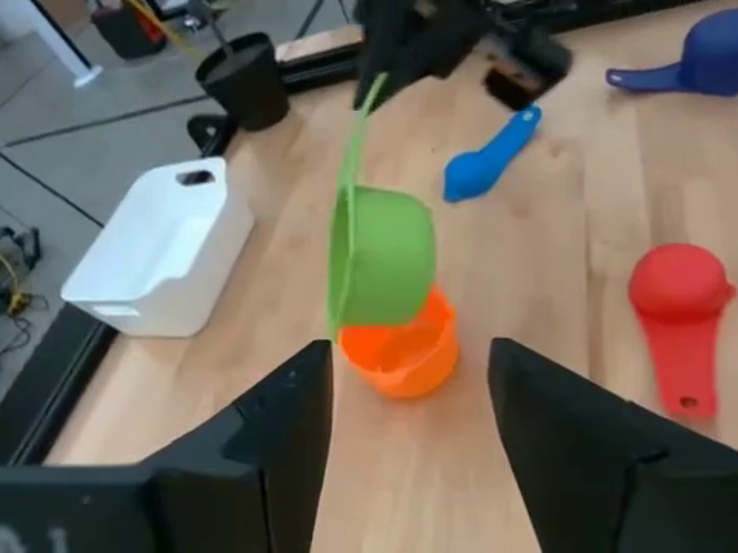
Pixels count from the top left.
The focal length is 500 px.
> please estimate depth for the point at <465, 171>
approx. 48.7 centimetres
> For this image, determine the depth of the point at <279, 245>.
approx. 55.5 centimetres
> Estimate the camera's range to the point at <11, 363>.
approx. 213.4 centimetres
> Is it the case that the point at <577, 303> lies farther from the camera than the point at <208, 400>? Return a boolean.
false
> From where this photo was taken, how far away is the point at <114, 229>?
approx. 55.4 centimetres
> Camera-to-point at <40, 180> range?
approx. 331.1 centimetres
